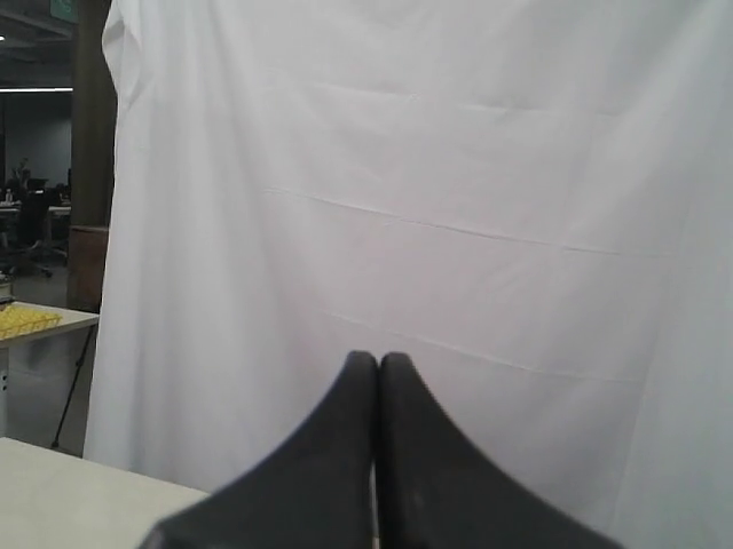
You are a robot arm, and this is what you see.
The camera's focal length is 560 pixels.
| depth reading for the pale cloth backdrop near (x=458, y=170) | 0.893 m |
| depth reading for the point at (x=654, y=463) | 0.861 m |
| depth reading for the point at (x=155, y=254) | 1.037 m |
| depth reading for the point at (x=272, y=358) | 1.003 m |
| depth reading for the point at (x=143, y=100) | 0.997 m |
